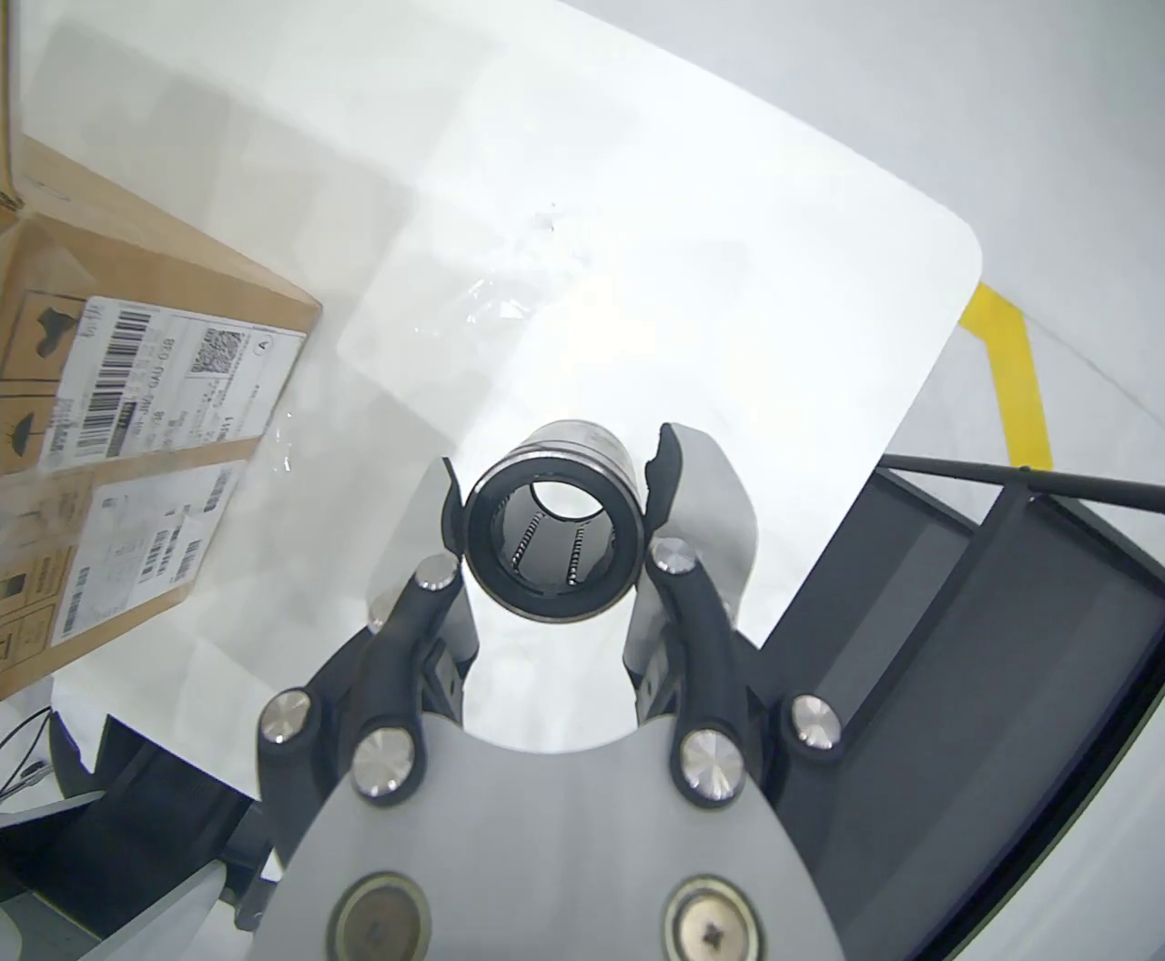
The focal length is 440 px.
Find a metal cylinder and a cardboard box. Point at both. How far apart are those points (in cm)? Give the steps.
Metal cylinder: pixel (568, 575), depth ≈ 11.9 cm
Cardboard box: pixel (147, 348), depth ≈ 17.4 cm
Gap across the image ≈ 19.2 cm
Depth gap = 17.4 − 11.9 = 5.5 cm
Total distance = √(gap across the image² + depth gap²) = √(19.2² + 5.5²) = 20.0 cm
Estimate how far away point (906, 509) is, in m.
0.764
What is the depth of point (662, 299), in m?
0.253
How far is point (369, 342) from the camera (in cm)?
26.9
